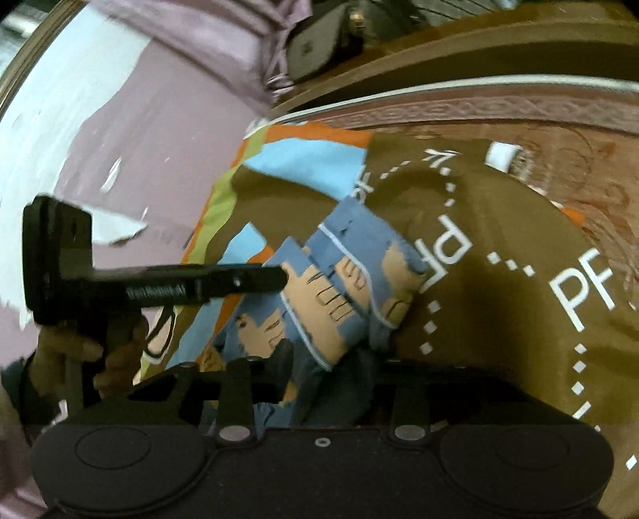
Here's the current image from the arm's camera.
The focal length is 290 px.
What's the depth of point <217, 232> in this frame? Roughly 39.5 centimetres
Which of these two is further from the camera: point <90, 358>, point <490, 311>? Point <90, 358>
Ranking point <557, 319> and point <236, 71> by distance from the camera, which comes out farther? Point <236, 71>
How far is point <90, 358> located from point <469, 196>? Roughly 24.6 centimetres
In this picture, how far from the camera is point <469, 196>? Roughly 12.5 centimetres
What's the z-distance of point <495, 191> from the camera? Roughly 11.7 centimetres
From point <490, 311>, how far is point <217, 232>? Roughly 36.6 centimetres
